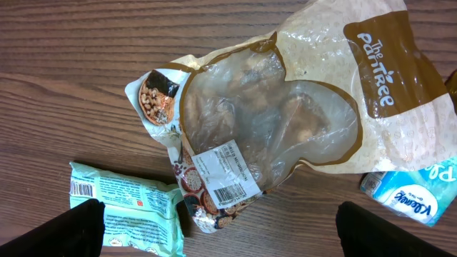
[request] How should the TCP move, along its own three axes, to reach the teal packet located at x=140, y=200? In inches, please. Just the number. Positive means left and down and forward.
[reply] (3.0, 2.9, 3.4)
